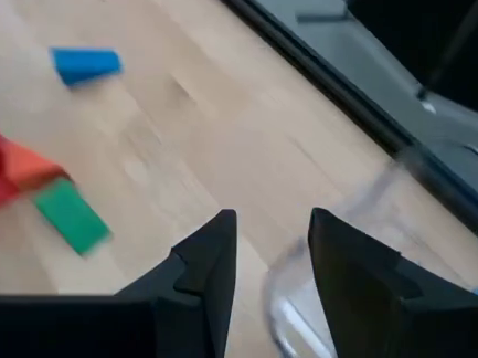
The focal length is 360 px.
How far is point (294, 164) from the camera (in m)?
0.331
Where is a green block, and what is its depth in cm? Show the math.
Position in the image: (61, 203)
Edges: (48, 187), (94, 244)
Size in pixels = √((94 - 48)² + (244 - 187)²) = 73 px
Real size ≈ 5.9 cm
Depth = focal length × real size / size in pixels = 360 × 5.9 / 73 = 29.1 cm
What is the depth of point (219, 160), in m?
0.330
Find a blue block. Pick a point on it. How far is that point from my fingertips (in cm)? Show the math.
Where the fingertips would meet: at (280, 221), depth ≈ 10.9 cm
Blue block: at (83, 64), depth ≈ 36.1 cm
Forward = object depth - fingertip depth = 36.1 - 10.9 = 25.2 cm
Right of the fingertips ≈ -17.5 cm
Down from the fingertips ≈ -11.6 cm
Straight-line distance = √(forward² + right² + down²) = √(25.2² + (-17.5)² + (-11.6)²) = 32.8 cm
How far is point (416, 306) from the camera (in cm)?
5.5
